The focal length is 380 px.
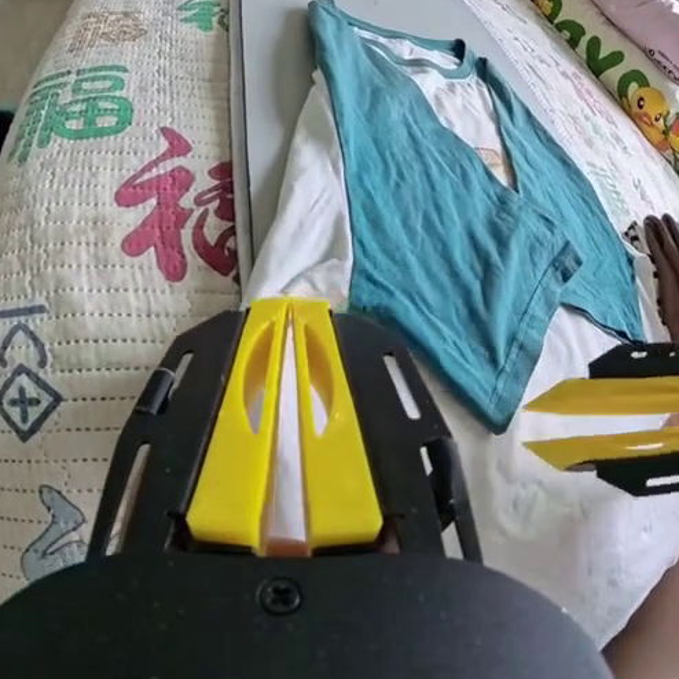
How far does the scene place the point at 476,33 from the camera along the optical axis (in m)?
0.62

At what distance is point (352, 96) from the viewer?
33.0 cm

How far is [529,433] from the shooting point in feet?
1.02

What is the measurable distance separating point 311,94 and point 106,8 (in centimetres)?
31.8

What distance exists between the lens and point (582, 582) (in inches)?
11.53

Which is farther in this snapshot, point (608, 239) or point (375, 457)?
point (608, 239)

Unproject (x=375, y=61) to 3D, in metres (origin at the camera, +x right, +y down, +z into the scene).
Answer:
(0.052, -0.325, 0.381)

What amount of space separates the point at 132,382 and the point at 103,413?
0.082 ft

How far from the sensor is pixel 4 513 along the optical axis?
159mm

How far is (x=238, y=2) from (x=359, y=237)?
37.8 cm

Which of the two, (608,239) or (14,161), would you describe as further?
(608,239)

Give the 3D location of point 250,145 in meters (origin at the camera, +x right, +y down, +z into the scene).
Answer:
(-0.070, -0.157, 0.282)

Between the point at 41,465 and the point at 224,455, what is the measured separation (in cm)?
18.0

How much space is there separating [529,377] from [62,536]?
358mm

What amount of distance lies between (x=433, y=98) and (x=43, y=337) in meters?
0.48

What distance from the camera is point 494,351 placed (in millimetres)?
309

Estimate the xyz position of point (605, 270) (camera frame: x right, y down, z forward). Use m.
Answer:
(0.357, -0.081, 0.446)

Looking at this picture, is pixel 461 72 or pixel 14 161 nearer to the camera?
pixel 14 161

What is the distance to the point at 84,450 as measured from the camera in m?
0.18

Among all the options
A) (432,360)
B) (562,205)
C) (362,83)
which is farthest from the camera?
(562,205)

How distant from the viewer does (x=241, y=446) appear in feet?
0.25

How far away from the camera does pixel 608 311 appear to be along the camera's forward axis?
0.41 metres

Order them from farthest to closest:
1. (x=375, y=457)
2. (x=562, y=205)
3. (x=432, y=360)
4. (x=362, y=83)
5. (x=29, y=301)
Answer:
(x=562, y=205)
(x=362, y=83)
(x=432, y=360)
(x=29, y=301)
(x=375, y=457)
